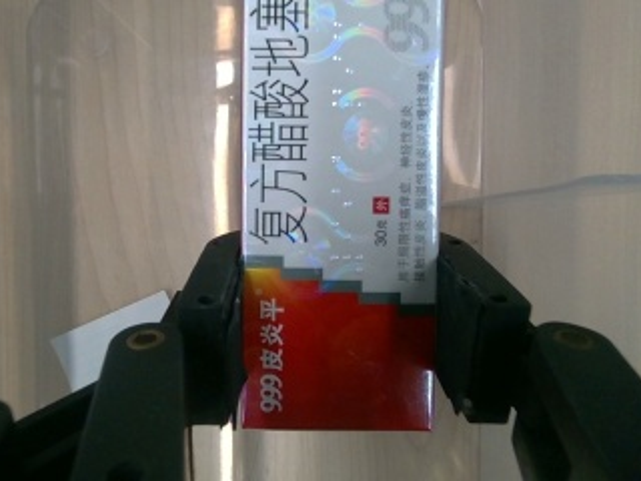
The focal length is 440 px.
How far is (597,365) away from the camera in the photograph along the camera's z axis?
6.4cm

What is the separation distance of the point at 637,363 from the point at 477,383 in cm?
13.2

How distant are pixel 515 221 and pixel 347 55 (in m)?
0.108

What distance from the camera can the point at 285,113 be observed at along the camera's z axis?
0.276 ft

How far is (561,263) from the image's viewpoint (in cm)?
16.6

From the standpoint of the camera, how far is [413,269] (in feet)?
0.281

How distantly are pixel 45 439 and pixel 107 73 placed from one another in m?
0.146

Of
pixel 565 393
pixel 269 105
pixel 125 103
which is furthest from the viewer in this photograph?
pixel 125 103

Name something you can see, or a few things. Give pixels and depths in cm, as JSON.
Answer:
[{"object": "medicine box", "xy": [341, 249], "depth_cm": 8.5}]

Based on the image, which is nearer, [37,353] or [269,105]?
[269,105]

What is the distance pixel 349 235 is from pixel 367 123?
0.072 feet

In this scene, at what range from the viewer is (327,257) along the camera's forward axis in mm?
84

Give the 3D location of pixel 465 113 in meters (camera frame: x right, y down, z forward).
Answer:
(0.054, -0.047, 0.165)

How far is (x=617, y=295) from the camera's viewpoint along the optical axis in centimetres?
16.6

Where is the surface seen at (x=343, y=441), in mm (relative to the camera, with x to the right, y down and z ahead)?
(9, 77, 166)

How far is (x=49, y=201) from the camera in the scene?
16.2 cm

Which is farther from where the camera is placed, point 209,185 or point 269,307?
point 209,185

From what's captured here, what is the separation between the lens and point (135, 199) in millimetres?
162
